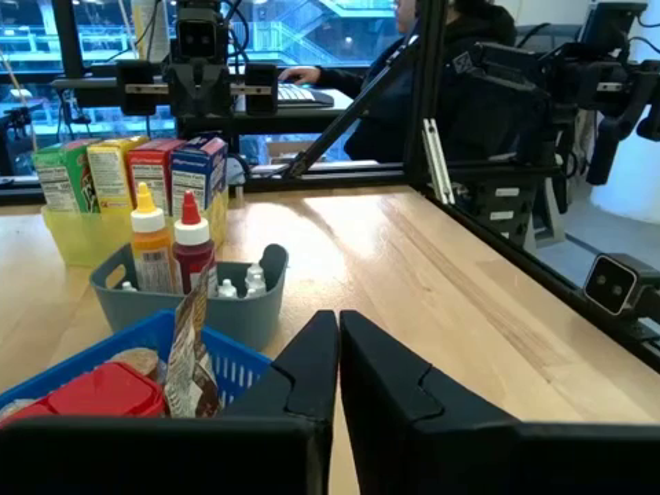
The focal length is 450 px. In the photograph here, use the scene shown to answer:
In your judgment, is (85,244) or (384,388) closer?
(384,388)

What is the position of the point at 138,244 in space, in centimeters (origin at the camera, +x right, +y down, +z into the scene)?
(-16.5, -0.3, 37.0)

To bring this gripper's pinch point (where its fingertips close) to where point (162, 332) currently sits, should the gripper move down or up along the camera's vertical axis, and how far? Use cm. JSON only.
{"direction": "down", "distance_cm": 3.9}

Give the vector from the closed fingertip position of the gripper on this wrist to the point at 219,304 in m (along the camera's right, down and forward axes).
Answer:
(-0.083, 0.022, 0.212)

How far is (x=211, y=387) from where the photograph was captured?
259 millimetres

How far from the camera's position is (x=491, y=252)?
56.2 centimetres

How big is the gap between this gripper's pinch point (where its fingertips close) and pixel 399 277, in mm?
387

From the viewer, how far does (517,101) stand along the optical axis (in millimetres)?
799

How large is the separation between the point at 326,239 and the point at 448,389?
0.508 metres

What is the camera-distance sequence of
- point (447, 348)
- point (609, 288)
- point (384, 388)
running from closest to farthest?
point (384, 388) < point (447, 348) < point (609, 288)

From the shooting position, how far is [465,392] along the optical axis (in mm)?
67

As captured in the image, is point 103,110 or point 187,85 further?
point 103,110

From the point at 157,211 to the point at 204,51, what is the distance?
9.96 inches

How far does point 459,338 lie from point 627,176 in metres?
3.470

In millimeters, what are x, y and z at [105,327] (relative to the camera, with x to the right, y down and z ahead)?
(-201, 72, 381)

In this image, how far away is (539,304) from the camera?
452 millimetres

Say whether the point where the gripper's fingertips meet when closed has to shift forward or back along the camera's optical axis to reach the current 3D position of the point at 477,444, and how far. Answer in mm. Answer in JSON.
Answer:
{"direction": "back", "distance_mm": 68}

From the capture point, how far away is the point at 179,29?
0.499 metres

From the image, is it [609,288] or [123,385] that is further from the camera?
[609,288]

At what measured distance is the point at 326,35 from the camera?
3.256 m

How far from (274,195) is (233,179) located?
0.244 ft

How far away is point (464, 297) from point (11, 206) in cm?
67.0

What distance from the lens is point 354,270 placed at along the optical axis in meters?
0.500

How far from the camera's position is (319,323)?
9.7cm

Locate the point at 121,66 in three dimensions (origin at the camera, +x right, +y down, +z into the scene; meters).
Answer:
(-0.242, -0.210, 0.497)

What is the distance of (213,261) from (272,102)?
0.886ft

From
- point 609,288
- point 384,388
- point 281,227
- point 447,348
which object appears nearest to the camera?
point 384,388
